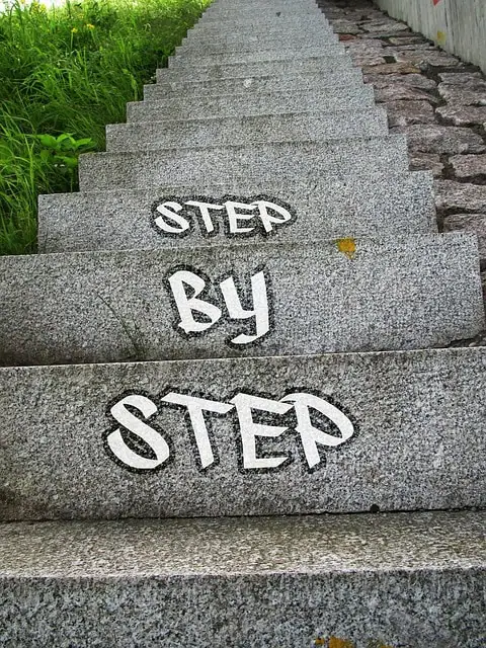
Prompt: How far does the stenciled letter at pixel <138, 430> lie from the point of view of this shot (cm)? Roughly is fine. Tell me briefly.
Response: 122 centimetres from the camera.

Prompt: So how far is the spot at pixel <461, 470> from the stenciled letter at pixel <138, 430> (cm)? Roughly is fine. Tell me briefly.
Response: Estimated: 38 centimetres.

Prompt: Is it the spot at pixel <122, 299> or the spot at pixel <461, 470> that's closer to the camera? Tell me briefly.
Response: The spot at pixel <461, 470>, by the look of it.

Prompt: Give me the range from the camera to the spot at pixel <331, 375>. Give it in cm. Roughly is fine. Answer in a sentence.
Response: The spot at pixel <331, 375> sits about 122 centimetres away.

Prompt: Guess how far the spot at pixel <175, 488> is from the lens. Give it in cm. Roughly is fine. Answer in a sentence.
Response: It's roughly 119 centimetres from the lens.

